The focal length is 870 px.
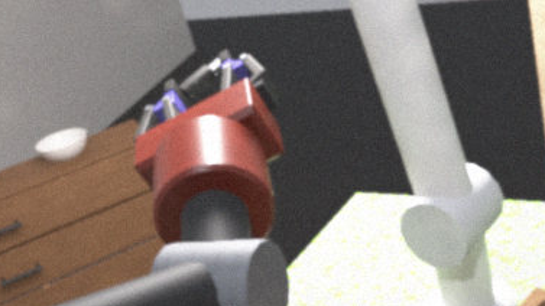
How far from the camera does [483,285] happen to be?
2.471 feet

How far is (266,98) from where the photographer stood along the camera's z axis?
0.630 metres

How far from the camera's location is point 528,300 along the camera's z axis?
0.542 metres

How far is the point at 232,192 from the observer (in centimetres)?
53.4

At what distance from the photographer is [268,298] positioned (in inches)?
18.43

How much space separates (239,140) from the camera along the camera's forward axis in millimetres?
559

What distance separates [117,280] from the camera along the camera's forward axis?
239.4 centimetres

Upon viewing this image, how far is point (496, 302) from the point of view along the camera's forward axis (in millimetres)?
771
